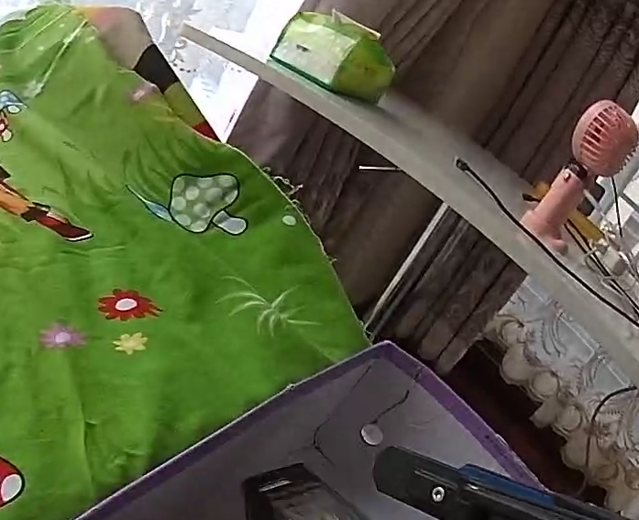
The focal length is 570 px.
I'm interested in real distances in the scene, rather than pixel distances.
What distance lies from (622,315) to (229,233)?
0.433 metres

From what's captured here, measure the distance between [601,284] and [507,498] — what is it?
0.564 metres

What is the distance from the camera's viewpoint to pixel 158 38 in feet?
2.474

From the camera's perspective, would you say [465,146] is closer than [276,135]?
Yes

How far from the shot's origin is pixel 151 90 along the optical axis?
1.428 ft

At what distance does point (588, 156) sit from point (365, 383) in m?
0.388

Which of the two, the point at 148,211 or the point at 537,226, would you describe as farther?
the point at 537,226

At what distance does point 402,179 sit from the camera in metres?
1.313

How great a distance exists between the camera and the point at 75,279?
30.0 cm

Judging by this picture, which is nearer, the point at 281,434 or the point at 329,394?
the point at 281,434

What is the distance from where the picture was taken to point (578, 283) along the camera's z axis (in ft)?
1.734

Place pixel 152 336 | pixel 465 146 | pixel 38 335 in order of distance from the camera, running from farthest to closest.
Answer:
pixel 465 146 → pixel 152 336 → pixel 38 335

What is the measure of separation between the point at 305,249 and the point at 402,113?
0.488 m

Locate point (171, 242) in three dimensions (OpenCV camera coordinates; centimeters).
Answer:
(-9.3, -1.3, 35.4)

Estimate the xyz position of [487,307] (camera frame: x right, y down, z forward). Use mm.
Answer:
(467, 109, 1529)

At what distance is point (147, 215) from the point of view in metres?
0.364

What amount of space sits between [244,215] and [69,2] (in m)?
0.411

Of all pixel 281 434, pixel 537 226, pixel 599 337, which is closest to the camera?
pixel 281 434

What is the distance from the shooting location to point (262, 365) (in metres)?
0.309

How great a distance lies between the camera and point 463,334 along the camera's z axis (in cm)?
157.5

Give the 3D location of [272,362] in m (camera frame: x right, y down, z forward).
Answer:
(-0.026, 0.058, 0.314)

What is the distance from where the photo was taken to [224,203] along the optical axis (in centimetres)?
42.5

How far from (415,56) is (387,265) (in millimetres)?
520
